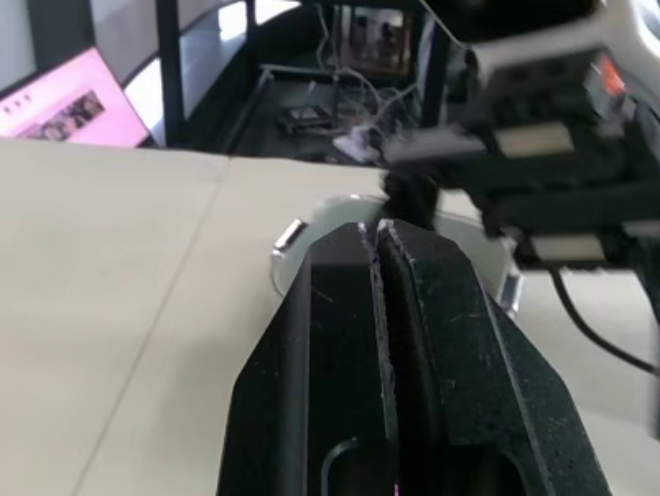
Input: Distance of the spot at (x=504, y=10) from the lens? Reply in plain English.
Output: That's 6.6 inches.
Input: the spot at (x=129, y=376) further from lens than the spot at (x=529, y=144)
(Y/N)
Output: Y
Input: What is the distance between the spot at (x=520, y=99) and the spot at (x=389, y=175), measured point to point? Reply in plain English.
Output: About 1.8 inches apart.
